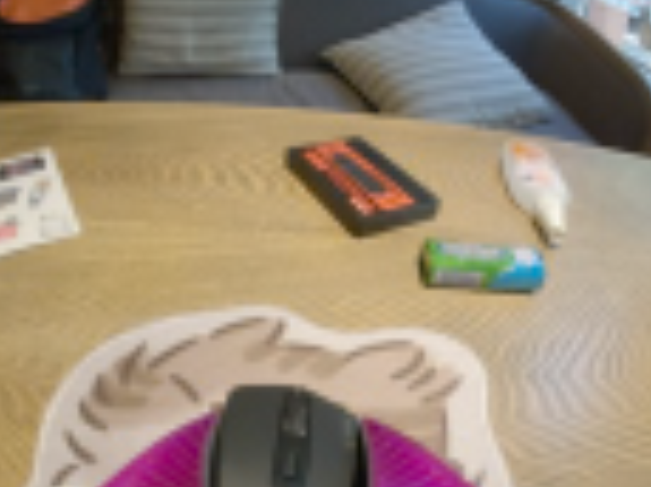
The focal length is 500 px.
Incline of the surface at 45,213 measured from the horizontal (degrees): 0
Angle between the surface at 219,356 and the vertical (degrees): 89
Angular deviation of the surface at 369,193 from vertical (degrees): 89
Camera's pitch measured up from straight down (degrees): 53
